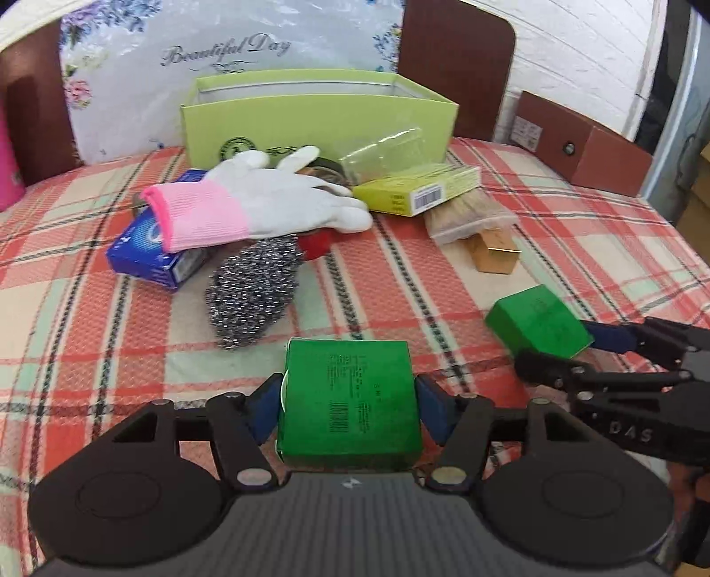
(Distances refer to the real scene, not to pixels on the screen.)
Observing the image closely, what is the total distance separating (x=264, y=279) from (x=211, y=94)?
326mm

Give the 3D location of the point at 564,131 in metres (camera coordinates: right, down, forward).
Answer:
(0.347, -0.273, 0.398)

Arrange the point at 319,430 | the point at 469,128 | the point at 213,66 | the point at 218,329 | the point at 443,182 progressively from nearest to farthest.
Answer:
the point at 319,430 < the point at 218,329 < the point at 443,182 < the point at 213,66 < the point at 469,128

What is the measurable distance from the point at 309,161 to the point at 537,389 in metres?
0.256

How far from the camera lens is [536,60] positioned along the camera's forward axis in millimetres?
420

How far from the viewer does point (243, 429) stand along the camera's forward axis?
80 mm

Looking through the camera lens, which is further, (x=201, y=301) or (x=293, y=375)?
(x=201, y=301)

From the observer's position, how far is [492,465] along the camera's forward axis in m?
0.141

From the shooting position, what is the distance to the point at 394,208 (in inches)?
10.06

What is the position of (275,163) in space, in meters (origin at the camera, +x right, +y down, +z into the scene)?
(-0.072, -0.132, 0.292)

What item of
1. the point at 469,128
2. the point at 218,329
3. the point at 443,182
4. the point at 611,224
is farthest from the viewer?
the point at 469,128

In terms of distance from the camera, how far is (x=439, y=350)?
0.626 feet

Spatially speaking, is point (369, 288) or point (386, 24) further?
point (386, 24)

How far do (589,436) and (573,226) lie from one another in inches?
14.56

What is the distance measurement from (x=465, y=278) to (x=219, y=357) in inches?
7.11

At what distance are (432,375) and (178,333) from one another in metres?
0.152

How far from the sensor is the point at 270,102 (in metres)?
0.243

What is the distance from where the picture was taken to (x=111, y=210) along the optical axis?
257 millimetres

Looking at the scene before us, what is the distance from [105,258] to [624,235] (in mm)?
630

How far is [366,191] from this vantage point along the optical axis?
27.2 centimetres

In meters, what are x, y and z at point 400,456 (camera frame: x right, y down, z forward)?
(0.020, 0.063, 0.121)

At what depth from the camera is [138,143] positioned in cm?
36.4

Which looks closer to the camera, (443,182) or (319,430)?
(319,430)
